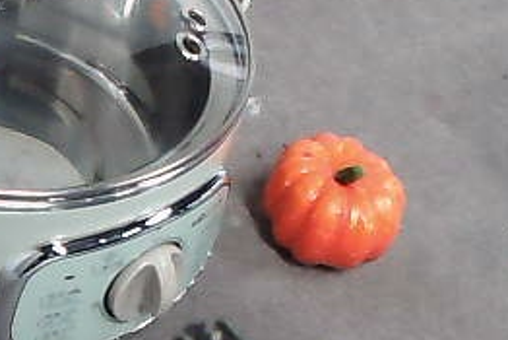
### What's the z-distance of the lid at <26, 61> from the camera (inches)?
roughly 19 in

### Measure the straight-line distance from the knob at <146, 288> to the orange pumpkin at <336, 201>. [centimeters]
roughly 17 cm

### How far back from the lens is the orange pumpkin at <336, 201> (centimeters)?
roughly 49 cm

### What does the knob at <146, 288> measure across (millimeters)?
roughly 38 mm

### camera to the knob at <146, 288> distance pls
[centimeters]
roughly 36 cm

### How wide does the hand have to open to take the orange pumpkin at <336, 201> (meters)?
roughly 0.08 m

